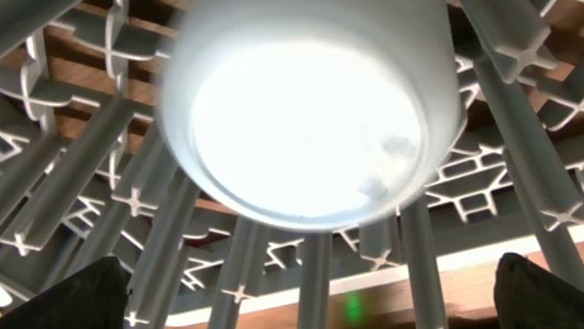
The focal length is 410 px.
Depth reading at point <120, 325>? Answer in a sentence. Looking through the camera, point <120, 325> is about 9.6 centimetres away.
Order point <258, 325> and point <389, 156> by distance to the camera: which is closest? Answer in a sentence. Looking at point <258, 325> and point <389, 156>, the camera sits closer to point <389, 156>.
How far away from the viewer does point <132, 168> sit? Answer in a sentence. From where the picture was taken, point <132, 168> is about 12.4 centimetres away.
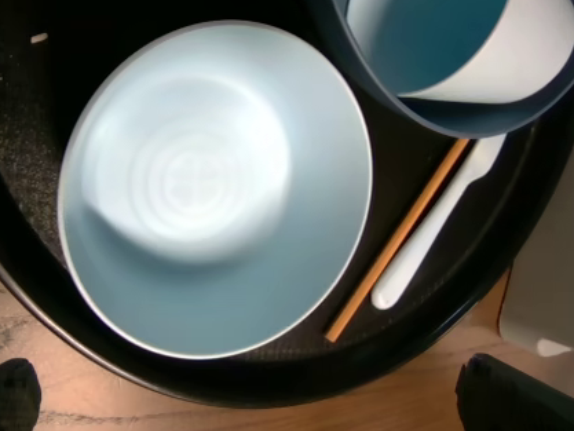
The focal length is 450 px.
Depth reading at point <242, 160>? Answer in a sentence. Looking through the camera, point <242, 160> is about 20.0 centimetres away.
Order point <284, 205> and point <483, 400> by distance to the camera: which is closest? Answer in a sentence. Looking at point <284, 205> and point <483, 400>, the camera sits closer to point <483, 400>.
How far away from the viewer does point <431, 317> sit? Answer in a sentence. From where the picture was taken, point <431, 317> is about 29.4 centimetres away.
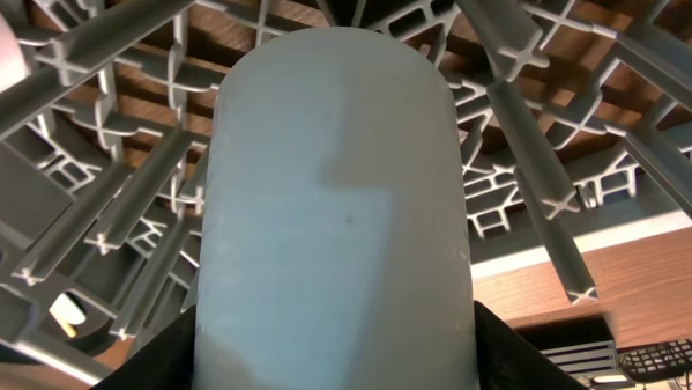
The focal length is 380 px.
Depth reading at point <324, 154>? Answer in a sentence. Looking through the camera, point <324, 154> is about 7.4 centimetres away.
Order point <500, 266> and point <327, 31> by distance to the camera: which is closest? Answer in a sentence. Looking at point <500, 266> and point <327, 31>, the camera sits closer to point <327, 31>.
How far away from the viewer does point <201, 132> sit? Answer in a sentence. From where the picture was taken, point <201, 132> is about 20.8 centimetres away.
